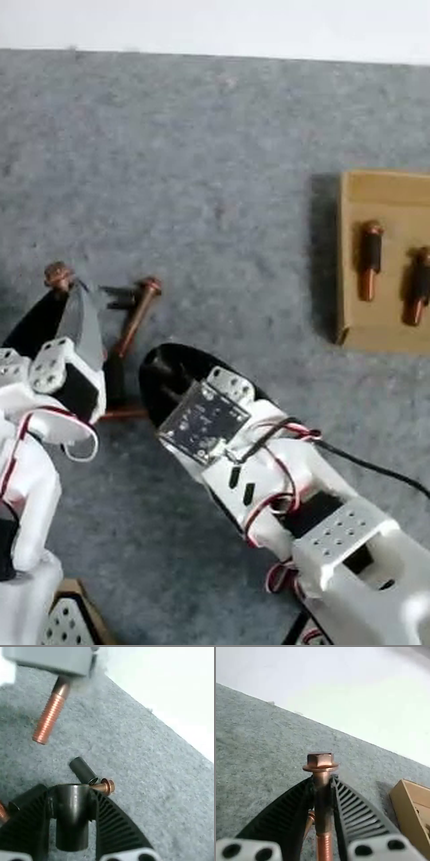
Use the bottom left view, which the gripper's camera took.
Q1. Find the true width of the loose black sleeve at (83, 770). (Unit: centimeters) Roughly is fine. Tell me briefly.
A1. I'd estimate 2 cm.

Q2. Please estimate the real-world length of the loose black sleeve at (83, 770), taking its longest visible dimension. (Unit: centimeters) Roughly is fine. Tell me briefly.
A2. Roughly 4 cm.

